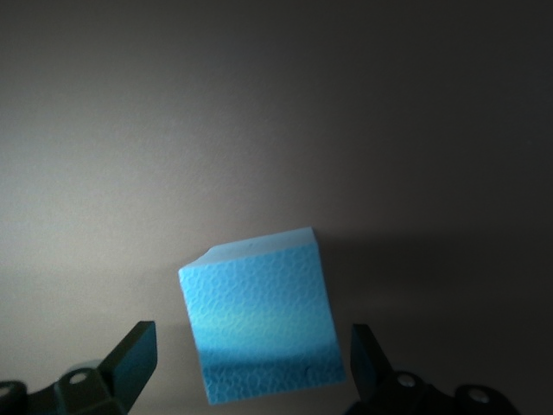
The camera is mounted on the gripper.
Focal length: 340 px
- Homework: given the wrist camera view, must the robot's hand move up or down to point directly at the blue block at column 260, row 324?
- Up.
